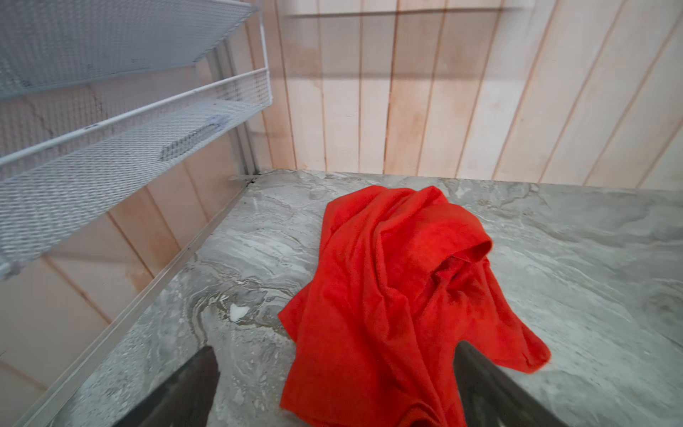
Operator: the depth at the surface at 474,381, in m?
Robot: 0.080
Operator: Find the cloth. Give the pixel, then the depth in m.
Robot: 388,276, 0.201 meters
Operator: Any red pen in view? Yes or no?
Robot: no
